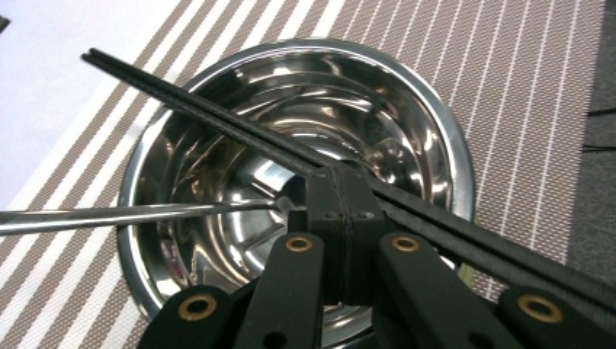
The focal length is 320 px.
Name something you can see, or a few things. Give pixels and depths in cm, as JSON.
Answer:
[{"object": "steel bowl", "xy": [407, 95], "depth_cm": 12.8}, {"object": "metal handle", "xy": [109, 217], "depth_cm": 12.1}]

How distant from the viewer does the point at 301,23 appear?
22.4cm

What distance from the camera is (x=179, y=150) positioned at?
0.485ft

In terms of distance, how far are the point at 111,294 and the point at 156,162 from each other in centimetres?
8.5

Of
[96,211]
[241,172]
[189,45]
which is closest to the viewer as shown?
[96,211]

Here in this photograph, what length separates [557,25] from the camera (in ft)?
0.609

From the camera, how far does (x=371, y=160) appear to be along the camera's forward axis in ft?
0.521

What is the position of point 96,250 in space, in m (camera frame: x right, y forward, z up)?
(-0.121, 0.180, -0.044)

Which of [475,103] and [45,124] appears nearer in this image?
[475,103]

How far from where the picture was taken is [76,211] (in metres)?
0.118

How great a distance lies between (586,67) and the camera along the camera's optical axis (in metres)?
0.172

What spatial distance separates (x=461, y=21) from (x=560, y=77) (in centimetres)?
6.6

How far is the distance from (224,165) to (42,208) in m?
0.133

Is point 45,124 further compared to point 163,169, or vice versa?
point 45,124

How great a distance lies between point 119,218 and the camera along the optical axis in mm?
122

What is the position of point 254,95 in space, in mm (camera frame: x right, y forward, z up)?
(-26, 157, 39)

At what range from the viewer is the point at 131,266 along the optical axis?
0.383 ft

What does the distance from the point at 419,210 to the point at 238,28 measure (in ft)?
0.673
